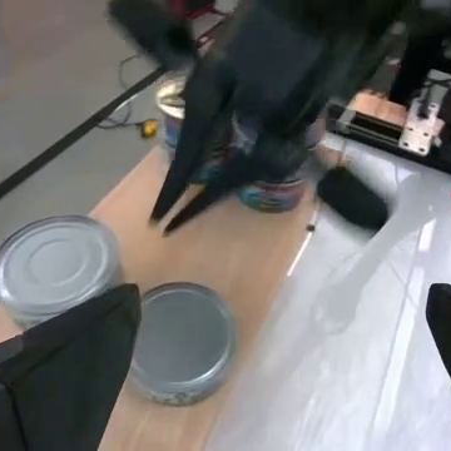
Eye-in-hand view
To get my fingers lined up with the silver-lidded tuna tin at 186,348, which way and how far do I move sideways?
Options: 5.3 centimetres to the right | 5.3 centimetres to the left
5.3 centimetres to the left
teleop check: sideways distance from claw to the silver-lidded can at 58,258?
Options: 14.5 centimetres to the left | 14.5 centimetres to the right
14.5 centimetres to the left
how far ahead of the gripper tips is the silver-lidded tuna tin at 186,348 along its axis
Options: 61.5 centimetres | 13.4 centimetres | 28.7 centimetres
13.4 centimetres
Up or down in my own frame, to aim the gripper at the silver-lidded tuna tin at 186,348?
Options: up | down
down
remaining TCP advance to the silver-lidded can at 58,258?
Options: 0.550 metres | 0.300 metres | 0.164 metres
0.164 metres
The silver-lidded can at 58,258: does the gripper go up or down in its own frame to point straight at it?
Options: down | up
down
